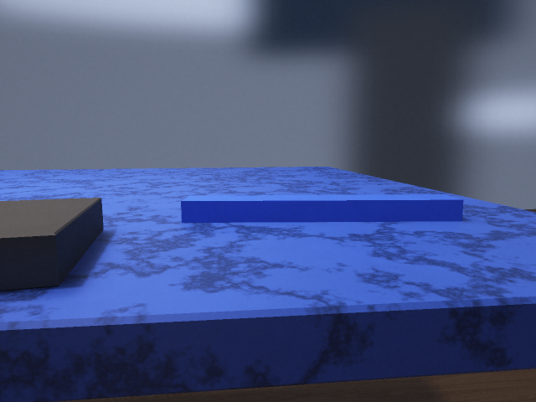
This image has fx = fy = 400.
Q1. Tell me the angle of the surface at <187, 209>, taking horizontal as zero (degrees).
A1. 90 deg

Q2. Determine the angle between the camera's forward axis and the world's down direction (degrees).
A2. 82 deg

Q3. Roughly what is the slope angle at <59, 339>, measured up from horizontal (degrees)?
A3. 90 deg

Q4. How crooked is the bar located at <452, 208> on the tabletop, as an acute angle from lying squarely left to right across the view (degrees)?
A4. 0 deg

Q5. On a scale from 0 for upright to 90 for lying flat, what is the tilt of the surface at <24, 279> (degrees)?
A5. 0 deg

